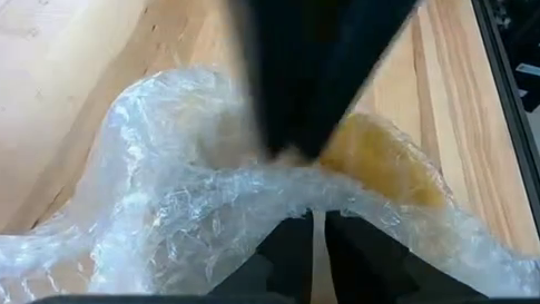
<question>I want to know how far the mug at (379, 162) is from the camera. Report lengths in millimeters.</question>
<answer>about 123 millimeters</answer>
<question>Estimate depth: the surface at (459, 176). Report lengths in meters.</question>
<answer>about 0.204 meters</answer>
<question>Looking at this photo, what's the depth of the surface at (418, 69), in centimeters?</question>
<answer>about 24.4 centimeters</answer>
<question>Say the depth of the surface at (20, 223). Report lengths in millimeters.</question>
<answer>about 164 millimeters</answer>
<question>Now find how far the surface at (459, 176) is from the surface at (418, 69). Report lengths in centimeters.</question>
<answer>about 8.2 centimeters</answer>
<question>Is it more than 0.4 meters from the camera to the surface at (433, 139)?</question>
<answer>no</answer>
